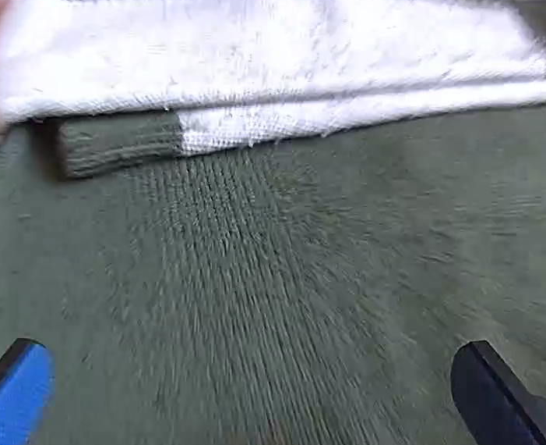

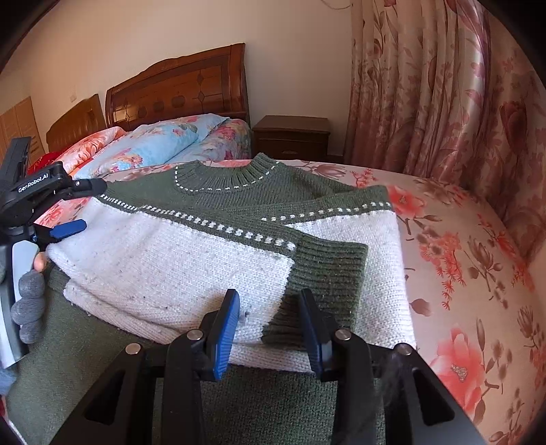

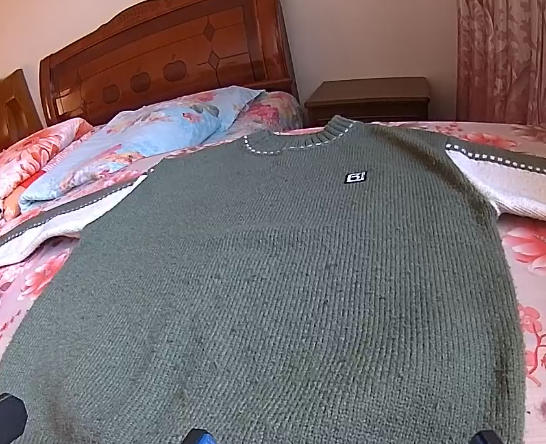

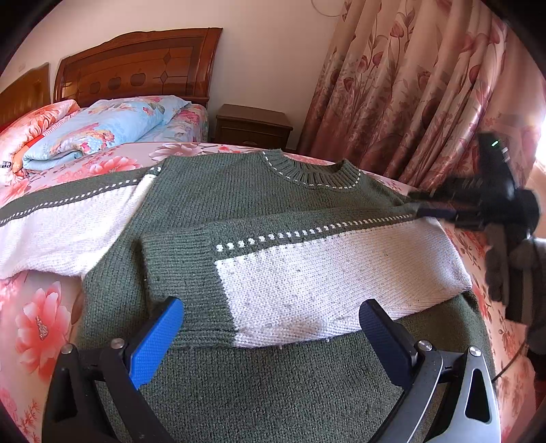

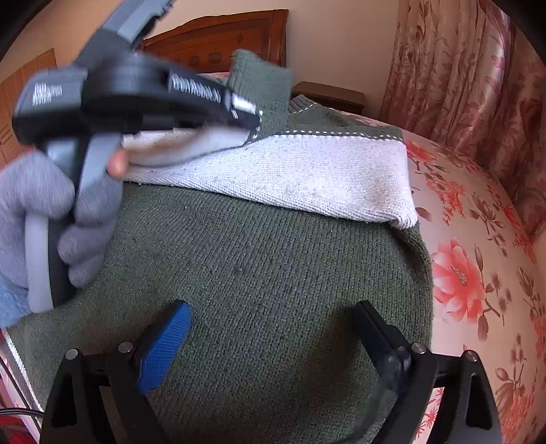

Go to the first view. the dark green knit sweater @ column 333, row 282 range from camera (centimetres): 16.4
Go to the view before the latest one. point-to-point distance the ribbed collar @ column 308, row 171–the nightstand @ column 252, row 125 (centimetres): 105.4
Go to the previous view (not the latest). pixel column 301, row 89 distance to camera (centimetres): 123.7
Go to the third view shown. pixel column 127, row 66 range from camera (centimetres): 187.4
